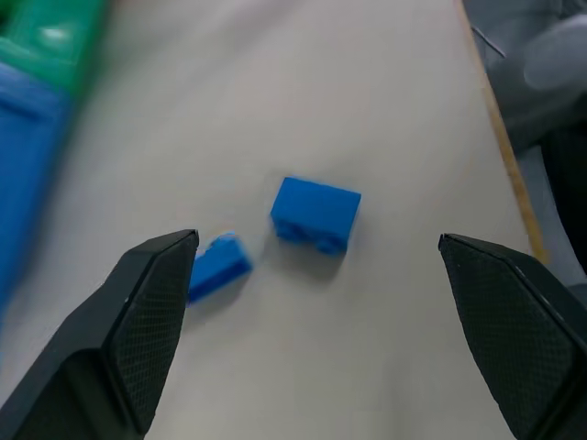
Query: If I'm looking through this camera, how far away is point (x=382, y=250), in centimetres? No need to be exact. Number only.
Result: 14
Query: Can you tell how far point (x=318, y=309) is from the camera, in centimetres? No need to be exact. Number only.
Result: 14
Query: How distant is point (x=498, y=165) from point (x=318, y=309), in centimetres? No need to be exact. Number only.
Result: 10
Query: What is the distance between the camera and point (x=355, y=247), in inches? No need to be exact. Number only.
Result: 6
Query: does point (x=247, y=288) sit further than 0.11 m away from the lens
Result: Yes
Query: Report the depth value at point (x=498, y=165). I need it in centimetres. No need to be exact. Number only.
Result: 15
